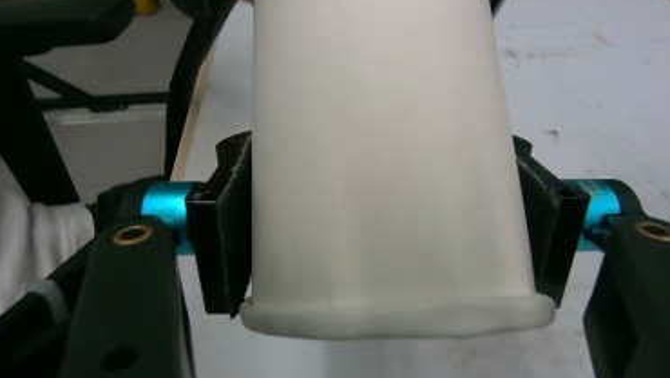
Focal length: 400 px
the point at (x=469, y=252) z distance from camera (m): 0.08
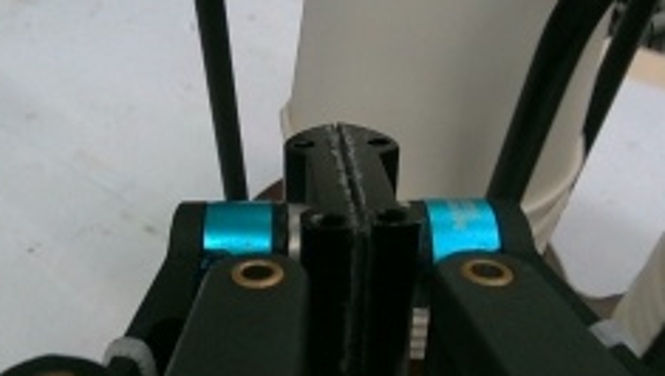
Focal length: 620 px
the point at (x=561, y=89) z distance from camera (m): 0.10
